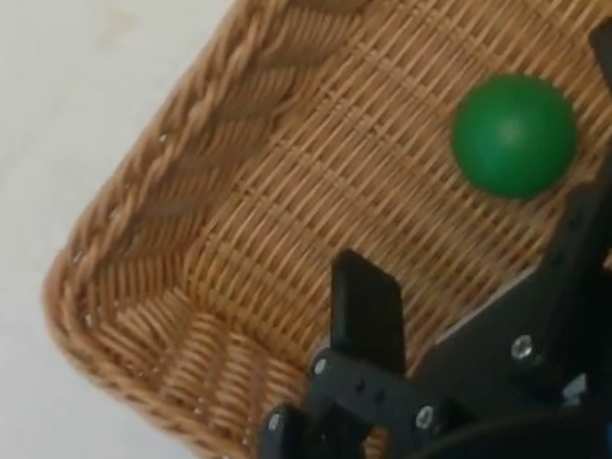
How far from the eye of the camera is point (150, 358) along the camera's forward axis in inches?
14.40

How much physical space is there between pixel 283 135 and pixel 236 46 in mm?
67

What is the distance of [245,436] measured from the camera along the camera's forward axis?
1.204 ft

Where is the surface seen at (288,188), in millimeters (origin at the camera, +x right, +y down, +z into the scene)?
(-7, -16, 376)

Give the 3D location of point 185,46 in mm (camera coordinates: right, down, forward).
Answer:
(-47, -71, 377)

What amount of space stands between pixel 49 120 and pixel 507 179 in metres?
0.189

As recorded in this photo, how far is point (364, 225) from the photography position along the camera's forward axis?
0.377 m

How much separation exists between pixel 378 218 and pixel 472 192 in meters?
0.039

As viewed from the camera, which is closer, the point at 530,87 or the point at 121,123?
the point at 530,87

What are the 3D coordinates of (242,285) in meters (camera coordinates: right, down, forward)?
(-0.027, 0.024, 0.393)

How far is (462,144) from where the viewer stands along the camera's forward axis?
34.0cm

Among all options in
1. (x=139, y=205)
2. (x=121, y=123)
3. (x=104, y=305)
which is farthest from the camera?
(x=121, y=123)

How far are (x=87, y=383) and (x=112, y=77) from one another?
0.472 feet

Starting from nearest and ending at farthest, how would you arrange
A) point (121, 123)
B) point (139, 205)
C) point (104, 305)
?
point (139, 205)
point (104, 305)
point (121, 123)

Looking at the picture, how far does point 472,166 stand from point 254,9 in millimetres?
98

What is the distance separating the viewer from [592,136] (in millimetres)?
352

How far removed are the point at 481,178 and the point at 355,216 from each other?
0.192ft

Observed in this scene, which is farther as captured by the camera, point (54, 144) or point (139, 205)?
point (54, 144)

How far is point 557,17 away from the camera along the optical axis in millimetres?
340

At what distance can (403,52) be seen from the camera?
13.84 inches

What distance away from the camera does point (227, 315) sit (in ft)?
1.314

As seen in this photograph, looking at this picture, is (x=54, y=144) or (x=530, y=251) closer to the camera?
(x=530, y=251)

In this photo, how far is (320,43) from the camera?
342 millimetres
